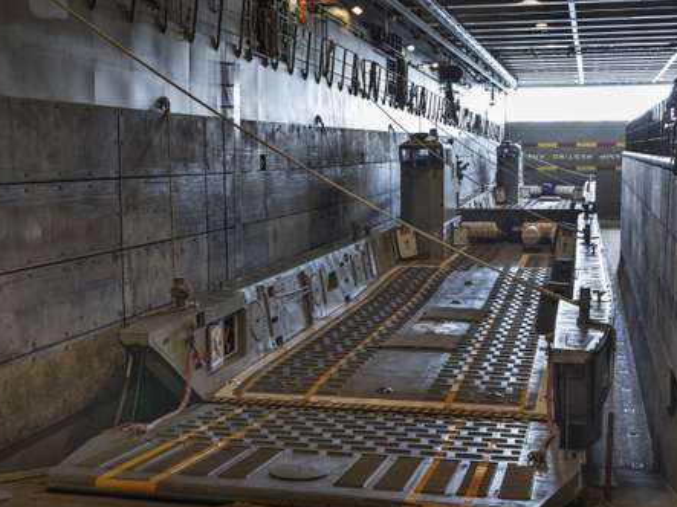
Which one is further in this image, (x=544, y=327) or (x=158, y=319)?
(x=544, y=327)

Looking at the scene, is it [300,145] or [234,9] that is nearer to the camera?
[234,9]

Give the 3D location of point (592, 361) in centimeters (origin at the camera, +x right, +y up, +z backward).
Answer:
(193, -82, -668)

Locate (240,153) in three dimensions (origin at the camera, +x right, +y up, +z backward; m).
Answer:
(-1.16, 1.19, -10.69)

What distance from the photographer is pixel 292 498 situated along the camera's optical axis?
537 cm

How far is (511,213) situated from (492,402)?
11055 mm

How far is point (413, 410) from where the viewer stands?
7.26 m

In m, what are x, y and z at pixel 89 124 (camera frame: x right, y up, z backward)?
(-2.02, 1.05, -7.38)

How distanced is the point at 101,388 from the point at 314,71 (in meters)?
7.65

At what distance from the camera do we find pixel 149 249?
8456 millimetres

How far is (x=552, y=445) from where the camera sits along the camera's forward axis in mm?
6139

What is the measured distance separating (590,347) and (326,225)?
8.04m

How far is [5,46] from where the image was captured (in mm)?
6455

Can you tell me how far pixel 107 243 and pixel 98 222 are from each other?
0.77 feet

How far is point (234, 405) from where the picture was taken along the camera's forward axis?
7.65 m

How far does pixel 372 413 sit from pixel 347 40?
33.2ft

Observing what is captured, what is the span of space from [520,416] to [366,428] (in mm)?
1206

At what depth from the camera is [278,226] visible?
12.2 m

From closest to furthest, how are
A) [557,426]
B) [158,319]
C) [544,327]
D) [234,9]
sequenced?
[557,426], [158,319], [544,327], [234,9]

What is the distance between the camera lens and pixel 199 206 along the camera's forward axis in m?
9.58

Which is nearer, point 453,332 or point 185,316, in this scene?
point 185,316

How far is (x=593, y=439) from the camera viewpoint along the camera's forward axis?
7.19 meters

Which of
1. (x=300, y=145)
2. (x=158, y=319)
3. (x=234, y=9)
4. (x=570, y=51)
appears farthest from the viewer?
(x=570, y=51)
